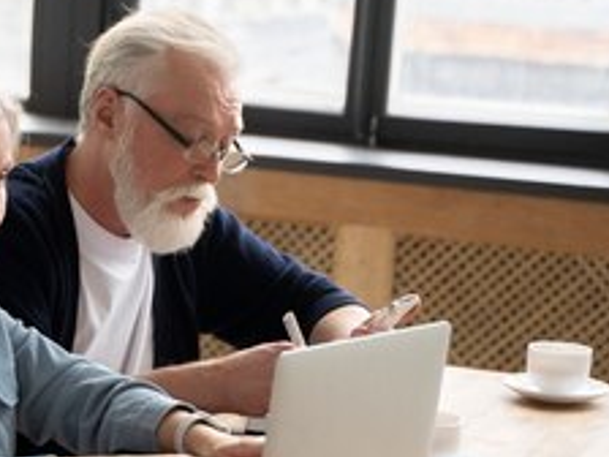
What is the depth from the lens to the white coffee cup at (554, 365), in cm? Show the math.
Opposite edges: (524, 367), (592, 367)
Physical size across the view ≈ 8.1 cm
Size in the image = 592 − 524 = 68 px
Focal length ≈ 2180 px
Distance from the camera = focal length × physical size ÷ size in the image = 2180 × 8.1 ÷ 68 = 259.7 cm
